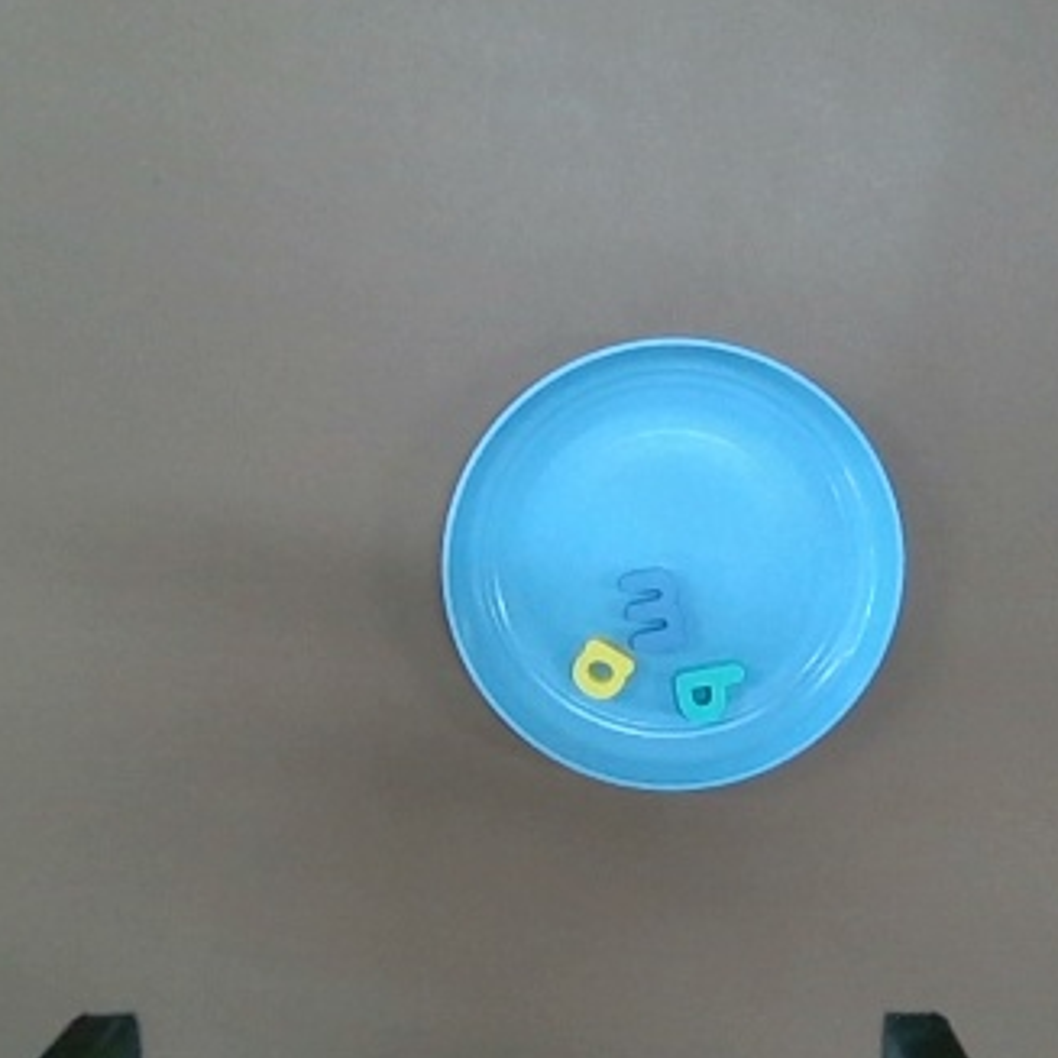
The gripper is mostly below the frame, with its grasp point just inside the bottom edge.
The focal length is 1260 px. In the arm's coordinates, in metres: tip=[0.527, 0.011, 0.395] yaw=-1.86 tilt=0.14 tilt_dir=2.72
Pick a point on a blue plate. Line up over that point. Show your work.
Blue plate: at (674, 522)
Where the gripper would land: (588, 506)
Error right in the image ≈ 0.038 m
Error up in the image ≈ -0.008 m
Image right, in the arm's axes = (cos(yaw), sin(yaw)) = (cos(-1.86), sin(-1.86)) = (-0.285, -0.958)
Image up, in the arm's axes = (-sin(yaw), cos(yaw)) = (0.958, -0.285)
Move = error right × image right + error up × image up = 0.038 × (-0.285, -0.958) + (-0.008) × (0.958, -0.285) = (-0.018, -0.034) m
New position = tip + move = (0.527, 0.011) + (-0.018, -0.034) = (0.509, -0.023) m
Length of the move = √((-0.018)² + (-0.034)²) = 0.038 m
Lined up before the move (within 0.02 m)? 0.038 ≥ 0.02, so no
